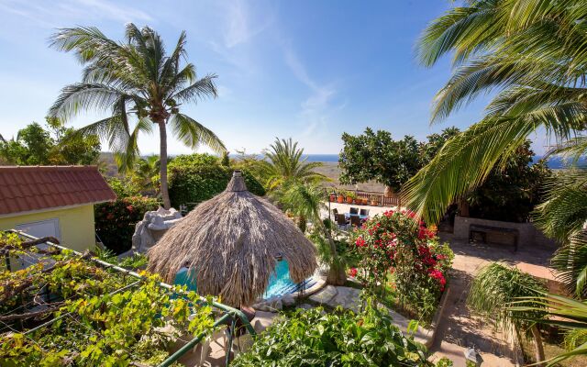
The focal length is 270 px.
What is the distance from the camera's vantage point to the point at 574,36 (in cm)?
322

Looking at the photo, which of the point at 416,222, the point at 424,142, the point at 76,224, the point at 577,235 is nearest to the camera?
the point at 416,222

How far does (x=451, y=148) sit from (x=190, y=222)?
5.14 meters

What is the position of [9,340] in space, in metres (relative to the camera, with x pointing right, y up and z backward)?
(-1.95, -1.08, -1.85)

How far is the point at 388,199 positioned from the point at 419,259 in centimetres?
1322

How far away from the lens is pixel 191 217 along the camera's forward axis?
6121mm

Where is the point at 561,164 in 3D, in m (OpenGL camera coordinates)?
(5.26, 0.37, -5.29)

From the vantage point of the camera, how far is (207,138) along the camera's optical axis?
13531mm

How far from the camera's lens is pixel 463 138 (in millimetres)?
3426

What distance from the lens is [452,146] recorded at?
11.3ft

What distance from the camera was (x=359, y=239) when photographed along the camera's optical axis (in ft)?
22.0

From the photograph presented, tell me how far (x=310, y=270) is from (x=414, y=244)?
2452 mm

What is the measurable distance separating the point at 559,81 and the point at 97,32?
13829 millimetres

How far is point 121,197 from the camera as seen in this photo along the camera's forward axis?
10859 mm

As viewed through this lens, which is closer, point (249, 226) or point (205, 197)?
point (249, 226)

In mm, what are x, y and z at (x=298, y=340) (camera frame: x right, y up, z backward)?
(35, -1081, -1853)

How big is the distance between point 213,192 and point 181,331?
11.2 meters

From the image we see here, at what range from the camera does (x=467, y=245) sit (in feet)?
39.0

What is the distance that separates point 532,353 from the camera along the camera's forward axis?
17.2ft

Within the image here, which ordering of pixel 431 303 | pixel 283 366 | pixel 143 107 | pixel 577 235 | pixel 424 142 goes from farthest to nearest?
pixel 424 142 → pixel 143 107 → pixel 431 303 → pixel 577 235 → pixel 283 366

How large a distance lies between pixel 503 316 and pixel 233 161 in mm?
18979

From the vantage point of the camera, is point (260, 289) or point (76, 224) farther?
point (76, 224)

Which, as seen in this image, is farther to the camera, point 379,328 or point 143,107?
point 143,107
